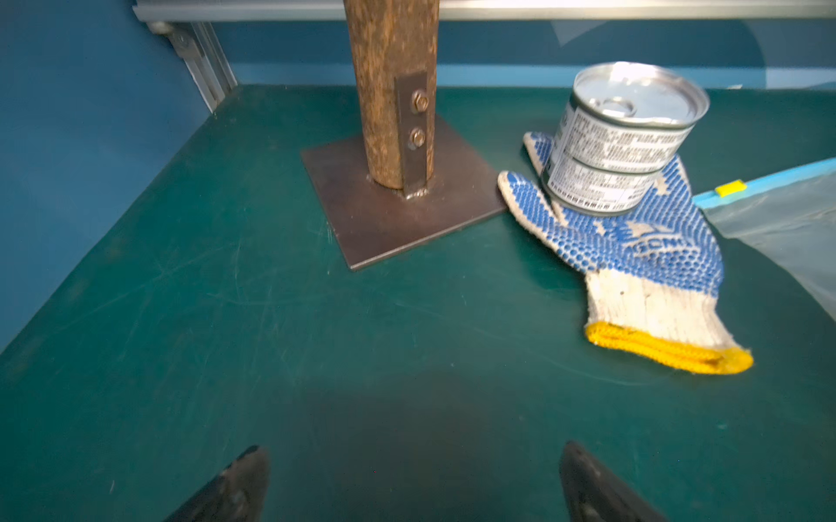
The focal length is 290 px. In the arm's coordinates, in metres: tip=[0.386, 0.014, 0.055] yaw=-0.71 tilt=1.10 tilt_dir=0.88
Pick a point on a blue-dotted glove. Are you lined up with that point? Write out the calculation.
Blue-dotted glove: at (656, 253)
Going straight down, the gripper lands at: (415, 466)
Gap right in the image ≈ 0.149 m
Gap up in the image ≈ 0.104 m
Image right, in the arm's axes = (cos(yaw), sin(yaw)) = (cos(-0.71), sin(-0.71)) = (0.758, -0.652)
Image up, in the arm's axes = (-sin(yaw), cos(yaw)) = (0.652, 0.758)
Move = gap right × image right + gap up × image up = 0.149 × (0.758, -0.652) + 0.104 × (0.652, 0.758) = (0.181, -0.018) m
New position = tip + move = (0.386, 0.014) + (0.181, -0.018) = (0.567, -0.004) m
Length of the move = √(0.181² + (-0.018)²) = 0.182 m
Lined up (within 0.02 m)? 0.182 ≥ 0.02, so no
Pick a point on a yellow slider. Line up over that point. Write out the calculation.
Yellow slider: at (730, 188)
Going straight down, the gripper lands at: (415, 466)
Gap right in the image ≈ 0.223 m
Gap up in the image ≈ 0.156 m
Image right, in the arm's axes = (cos(yaw), sin(yaw)) = (cos(-0.71), sin(-0.71)) = (0.758, -0.652)
Image up, in the arm's axes = (-sin(yaw), cos(yaw)) = (0.652, 0.758)
Move = gap right × image right + gap up × image up = 0.223 × (0.758, -0.652) + 0.156 × (0.652, 0.758) = (0.271, -0.027) m
New position = tip + move = (0.386, 0.014) + (0.271, -0.027) = (0.657, -0.013) m
Length of the move = √(0.271² + (-0.027)²) = 0.272 m
Already lined up (within 0.02 m)? 0.272 ≥ 0.02, so no
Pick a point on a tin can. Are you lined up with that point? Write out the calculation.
Tin can: at (624, 135)
Going straight down, the gripper lands at: (415, 466)
Gap right in the image ≈ 0.116 m
Gap up in the image ≈ 0.139 m
Image right, in the arm's axes = (cos(yaw), sin(yaw)) = (cos(-0.71), sin(-0.71)) = (0.758, -0.652)
Image up, in the arm's axes = (-sin(yaw), cos(yaw)) = (0.652, 0.758)
Move = gap right × image right + gap up × image up = 0.116 × (0.758, -0.652) + 0.139 × (0.652, 0.758) = (0.179, 0.030) m
New position = tip + move = (0.386, 0.014) + (0.179, 0.030) = (0.565, 0.044) m
Length of the move = √(0.179² + 0.030²) = 0.181 m
Lined up (within 0.02 m)? 0.181 ≥ 0.02, so no
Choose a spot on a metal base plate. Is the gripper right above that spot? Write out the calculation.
Metal base plate: at (399, 203)
Going straight down, the gripper lands at: (415, 466)
Gap right in the image ≈ -0.011 m
Gap up in the image ≈ 0.159 m
Image right, in the arm's axes = (cos(yaw), sin(yaw)) = (cos(-0.71), sin(-0.71)) = (0.758, -0.652)
Image up, in the arm's axes = (-sin(yaw), cos(yaw)) = (0.652, 0.758)
Move = gap right × image right + gap up × image up = -0.011 × (0.758, -0.652) + 0.159 × (0.652, 0.758) = (0.095, 0.128) m
New position = tip + move = (0.386, 0.014) + (0.095, 0.128) = (0.481, 0.142) m
Length of the move = √(0.095² + 0.128²) = 0.159 m
Lined up (within 0.02 m)? 0.159 ≥ 0.02, so no
